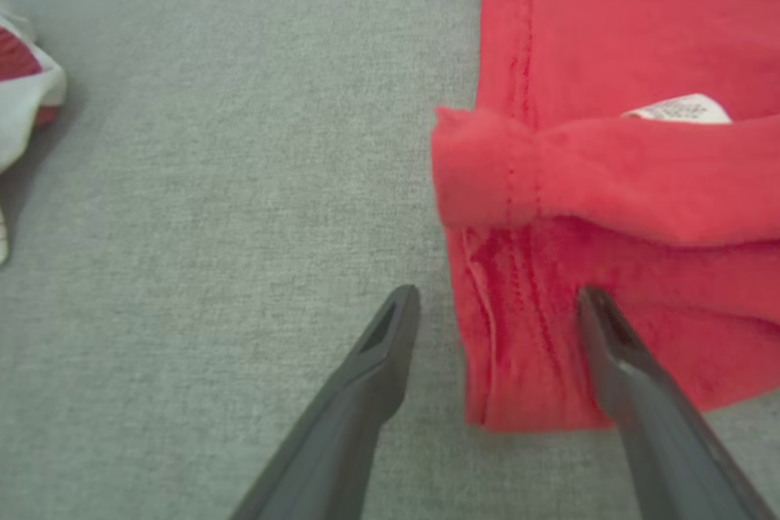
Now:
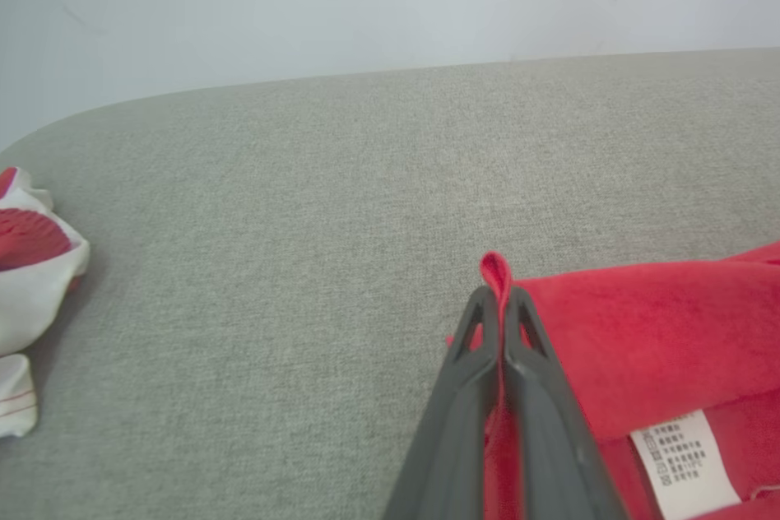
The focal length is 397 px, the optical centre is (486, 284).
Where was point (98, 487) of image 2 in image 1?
[66, 326]
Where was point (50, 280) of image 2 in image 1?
[15, 102]
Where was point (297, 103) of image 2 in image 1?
out of view
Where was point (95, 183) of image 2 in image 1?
[80, 17]
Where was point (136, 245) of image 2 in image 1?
[116, 78]
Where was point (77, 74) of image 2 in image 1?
out of view
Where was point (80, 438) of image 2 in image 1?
[49, 276]
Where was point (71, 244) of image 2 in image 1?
[41, 68]
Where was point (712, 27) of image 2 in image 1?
out of view
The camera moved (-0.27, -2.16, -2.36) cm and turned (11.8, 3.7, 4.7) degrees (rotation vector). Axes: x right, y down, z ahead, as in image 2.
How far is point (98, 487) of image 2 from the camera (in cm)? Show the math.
In image 1: (66, 326)
Lens distortion: too large to triangulate
Depth ≈ 11.8 cm
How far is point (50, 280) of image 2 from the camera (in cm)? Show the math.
In image 1: (15, 102)
Lens distortion: too large to triangulate
Depth ≈ 14.5 cm
